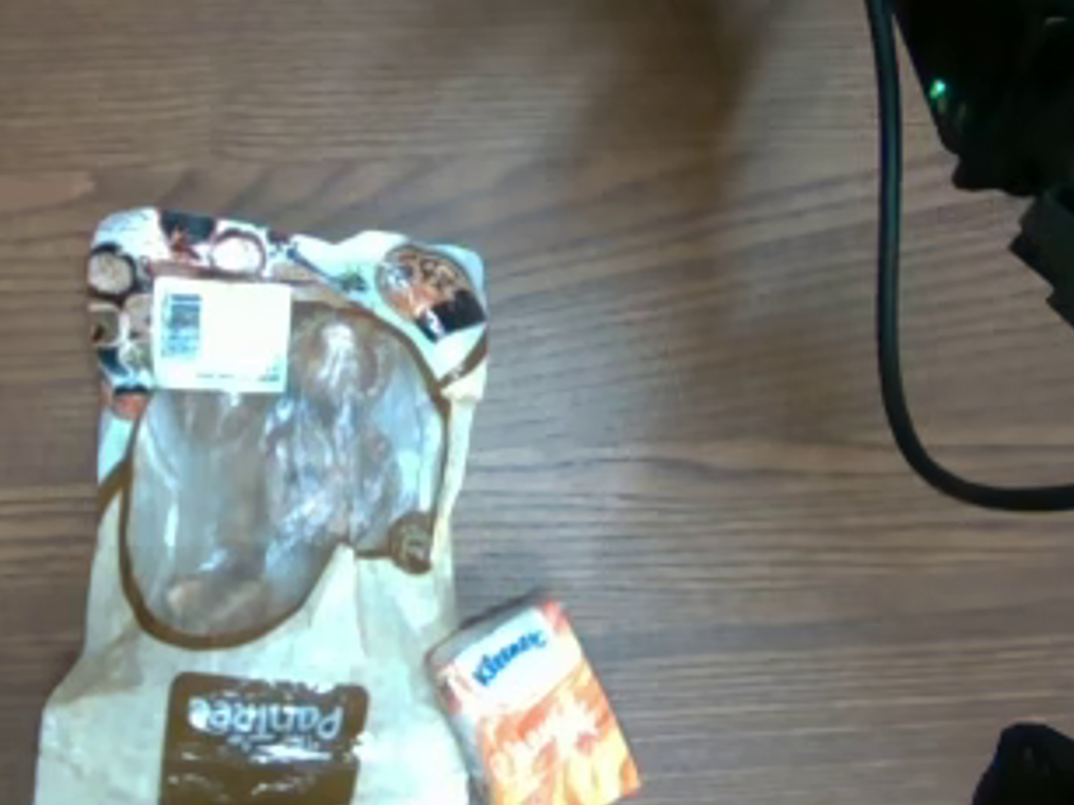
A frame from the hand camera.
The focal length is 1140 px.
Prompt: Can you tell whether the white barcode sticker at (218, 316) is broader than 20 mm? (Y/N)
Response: Y

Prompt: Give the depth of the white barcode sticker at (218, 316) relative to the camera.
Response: Approx. 410 mm

